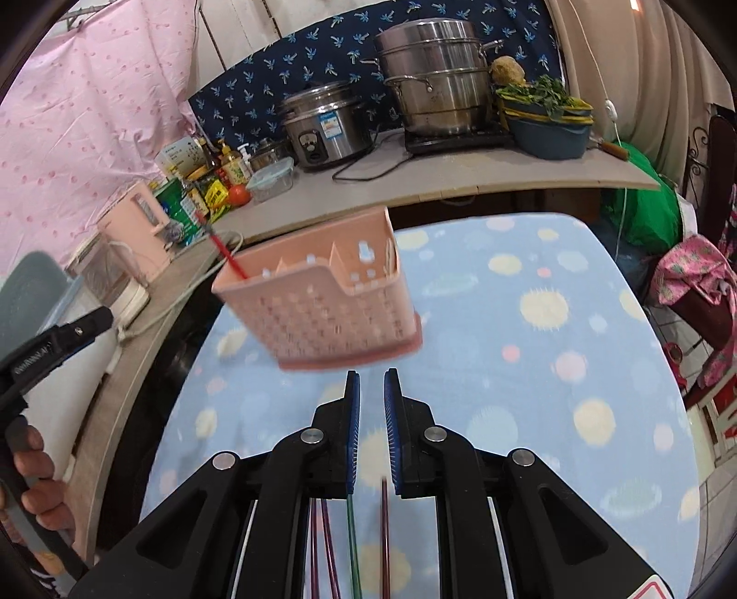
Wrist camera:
The distance from the camera to pixel column 531, row 362 is 0.252 m.
The photo places pixel column 310, row 135 at a depth of 0.683 m.
Measured point to point, pixel column 384, row 470 and pixel column 465, row 208 are 0.542 m apart.
Relative to the camera, pixel column 230, row 280 sits at a depth of 0.285 m.
